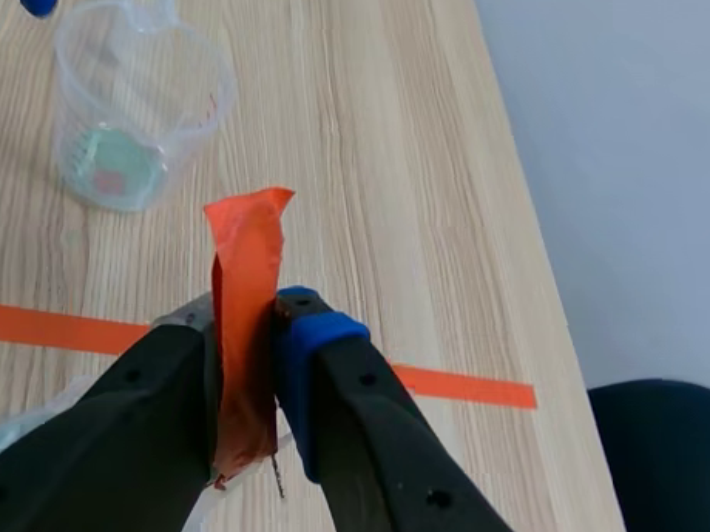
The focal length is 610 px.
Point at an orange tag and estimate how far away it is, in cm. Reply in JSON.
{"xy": [246, 227], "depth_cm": 11.0}
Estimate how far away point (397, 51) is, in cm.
59.9
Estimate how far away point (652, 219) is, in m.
0.918
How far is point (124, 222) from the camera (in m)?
0.363
